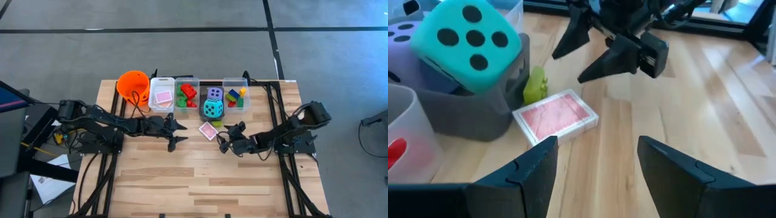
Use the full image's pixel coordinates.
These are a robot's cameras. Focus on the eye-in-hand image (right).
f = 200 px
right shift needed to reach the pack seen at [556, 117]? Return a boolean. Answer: false
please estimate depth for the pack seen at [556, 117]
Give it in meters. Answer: 0.250
